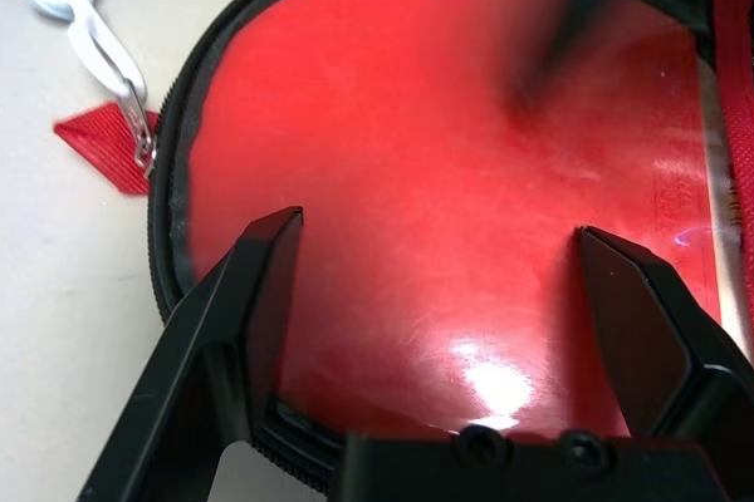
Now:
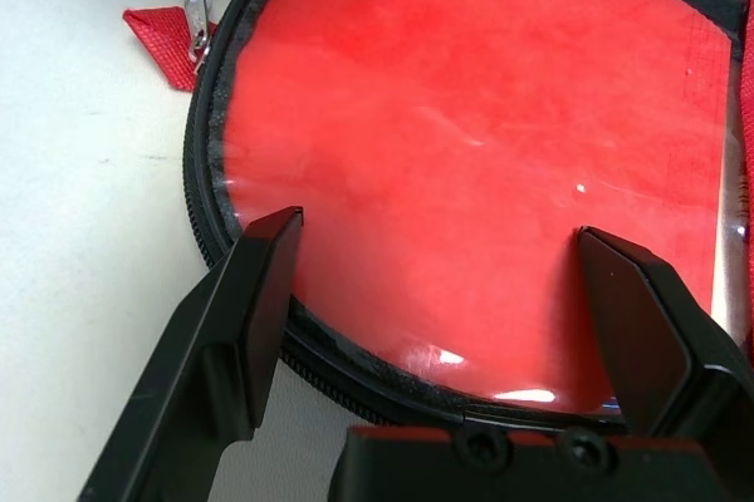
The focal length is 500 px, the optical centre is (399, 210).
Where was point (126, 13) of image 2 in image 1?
[57, 126]
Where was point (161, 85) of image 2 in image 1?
[111, 195]
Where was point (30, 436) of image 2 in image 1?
out of view
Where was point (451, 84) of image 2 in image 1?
[417, 148]
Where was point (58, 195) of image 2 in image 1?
[27, 342]
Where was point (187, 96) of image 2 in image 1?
[142, 199]
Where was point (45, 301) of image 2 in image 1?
[37, 465]
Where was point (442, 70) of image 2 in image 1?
[405, 134]
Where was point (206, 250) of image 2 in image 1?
hidden
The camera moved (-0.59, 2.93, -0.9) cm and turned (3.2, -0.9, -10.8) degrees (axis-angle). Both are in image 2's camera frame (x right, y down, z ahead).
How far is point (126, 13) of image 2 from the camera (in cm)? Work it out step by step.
Match in image 1: (57, 126)
Lens distortion: small
Without the rotation = (57, 126) rotated by (-3.2, 0.9, 10.8) degrees = (91, 95)
Parallax in y = 95 - 13 = 82 px
Pixels from centre = 95 - 210 = -115 px
Depth = (focal length * move down - pixels from centre * move ahead) / parallax = (500 * 2.93 - (-115) * (-0.9)) / 82 = (1465 - 103.5) / 82 = 1361.5 / 82 = 16.6 cm
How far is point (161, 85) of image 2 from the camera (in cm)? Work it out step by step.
Match in image 1: (111, 195)
Lens distortion: small
Without the rotation = (111, 195) rotated by (-3.2, 0.9, 10.8) degrees = (127, 170)
Parallax in y = 170 - 85 = 85 px
Pixels from centre = 170 - 210 = -40 px
Depth = (focal length * move down - pixels from centre * move ahead) / parallax = (500 * 2.93 - (-40) * (-0.9)) / 85 = (1465 - 36) / 85 = 1429 / 85 = 16.8 cm
